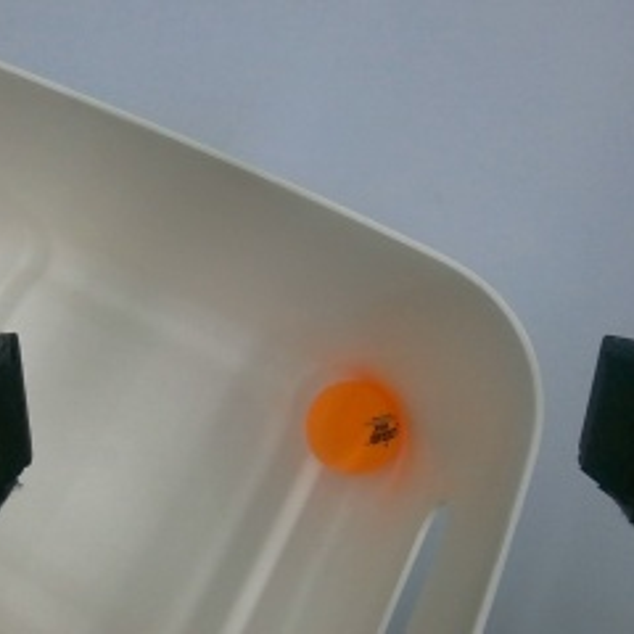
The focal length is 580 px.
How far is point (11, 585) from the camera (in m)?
0.265
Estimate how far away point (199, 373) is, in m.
0.285
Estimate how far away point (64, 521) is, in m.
0.271
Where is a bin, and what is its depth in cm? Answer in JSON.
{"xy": [130, 212], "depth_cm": 21.9}
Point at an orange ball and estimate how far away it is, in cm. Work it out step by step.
Position in the image: (357, 426)
Edge pixels: (307, 426), (402, 426)
Size in the image = 402 - 307 = 95 px
Actual size ≈ 4.4 cm
Depth = focal length · actual size / size in the image = 580 · 4.4 / 95 = 26.9 cm
